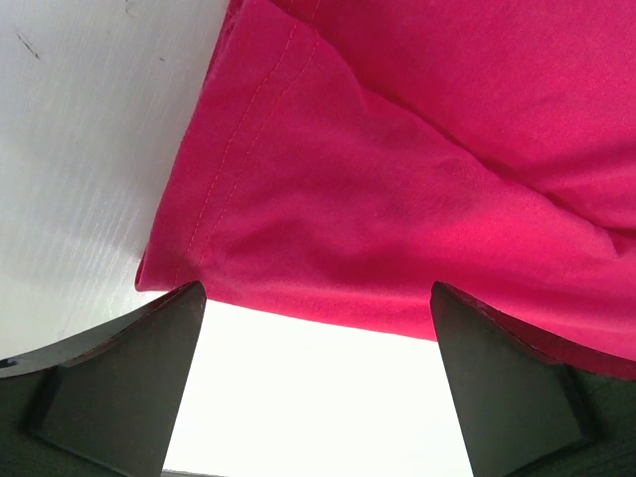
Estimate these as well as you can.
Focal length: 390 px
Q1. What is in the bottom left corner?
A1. A dark gripper finger

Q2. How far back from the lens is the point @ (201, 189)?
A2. 13 centimeters

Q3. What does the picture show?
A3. A wrinkled pinkish-red cloth with a stitched edge lies on a pale surface, with two dark gripper fingers at the bottom of the view.

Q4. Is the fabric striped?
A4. No, the fabric is a plain pinkish red with no stripes.

